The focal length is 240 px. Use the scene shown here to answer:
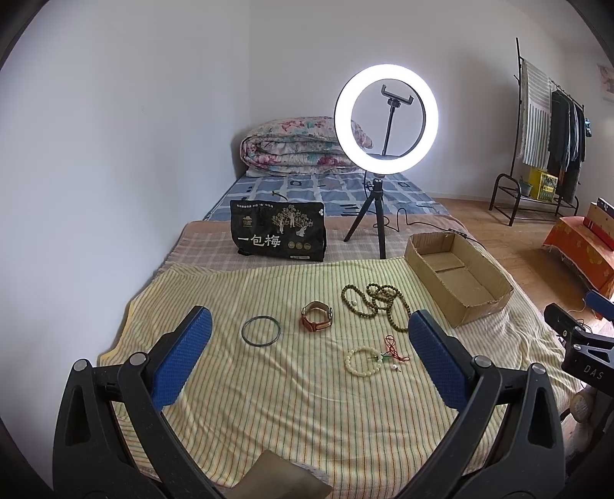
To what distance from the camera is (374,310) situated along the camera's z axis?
1.417 ft

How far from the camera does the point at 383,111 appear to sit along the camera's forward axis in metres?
1.551

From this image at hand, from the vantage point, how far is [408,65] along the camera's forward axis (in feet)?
4.327

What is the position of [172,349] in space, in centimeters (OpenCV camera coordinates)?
(-5.1, 4.1, 7.2)

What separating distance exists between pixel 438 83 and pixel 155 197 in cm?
204.1

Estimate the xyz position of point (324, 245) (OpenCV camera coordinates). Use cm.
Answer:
(4.2, 0.7, 60.0)

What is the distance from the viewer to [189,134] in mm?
711

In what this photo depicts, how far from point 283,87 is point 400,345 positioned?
1.735 metres

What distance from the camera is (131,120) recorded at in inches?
15.28

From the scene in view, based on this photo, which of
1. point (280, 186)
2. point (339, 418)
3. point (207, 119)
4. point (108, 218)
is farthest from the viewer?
point (280, 186)

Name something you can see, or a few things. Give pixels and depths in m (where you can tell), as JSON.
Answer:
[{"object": "dark ring bangle", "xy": [261, 331]}, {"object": "pale bead bracelet", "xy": [363, 361]}, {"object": "striped cloth", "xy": [268, 402], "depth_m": 0.283}, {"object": "brown watch", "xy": [316, 315], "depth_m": 0.432}]

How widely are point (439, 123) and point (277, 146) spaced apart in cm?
137.3

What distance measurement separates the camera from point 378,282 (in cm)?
50.3

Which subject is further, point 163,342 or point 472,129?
point 472,129

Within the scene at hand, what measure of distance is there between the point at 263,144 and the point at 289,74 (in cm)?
71.5

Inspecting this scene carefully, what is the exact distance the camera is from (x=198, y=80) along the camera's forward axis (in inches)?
27.11

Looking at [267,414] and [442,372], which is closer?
[442,372]

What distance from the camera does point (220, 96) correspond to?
955mm
